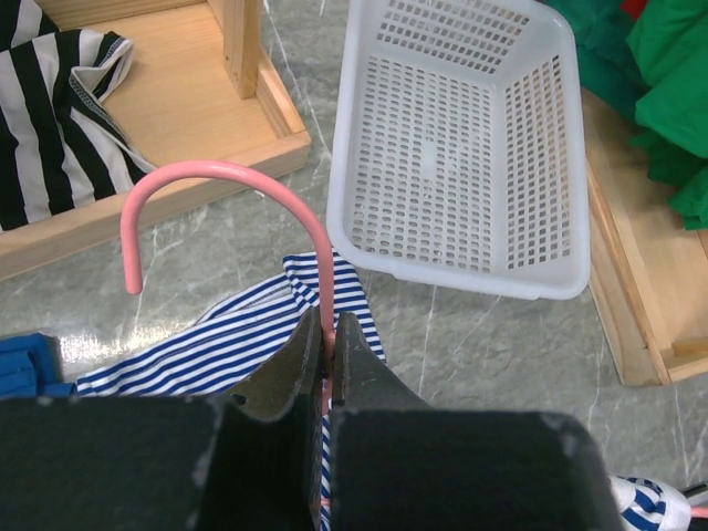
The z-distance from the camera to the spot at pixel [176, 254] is 16 in.
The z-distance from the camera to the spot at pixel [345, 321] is 5 in.
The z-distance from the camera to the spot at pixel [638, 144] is 21 in.
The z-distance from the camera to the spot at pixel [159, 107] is 17 in.
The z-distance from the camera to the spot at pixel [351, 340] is 4 in.
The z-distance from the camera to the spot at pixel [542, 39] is 20 in.
